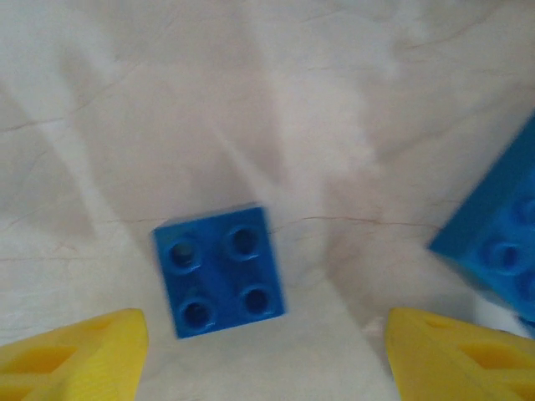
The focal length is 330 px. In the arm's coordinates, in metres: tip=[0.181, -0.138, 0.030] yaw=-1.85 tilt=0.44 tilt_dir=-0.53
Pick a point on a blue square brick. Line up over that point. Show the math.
Blue square brick: at (219, 269)
Spot straight below the gripper: (265, 325)
Gap right in the image ~ -0.013 m
Gap up in the image ~ 0.016 m
Image right, in the arm's axes = (cos(yaw), sin(yaw)) = (cos(-1.85), sin(-1.85)) = (-0.276, -0.961)
Image up, in the arm's axes = (-sin(yaw), cos(yaw)) = (0.961, -0.276)
Move = gap right * image right + gap up * image up = -0.013 * (-0.276, -0.961) + 0.016 * (0.961, -0.276) = (0.019, 0.008) m
New position = tip + move = (0.181, -0.138) + (0.019, 0.008) = (0.200, -0.130) m
Length of the move = sqrt(0.019**2 + 0.008**2) = 0.021 m
Lined up to begin with (within 0.02 m)? 0.021 >= 0.02, so no
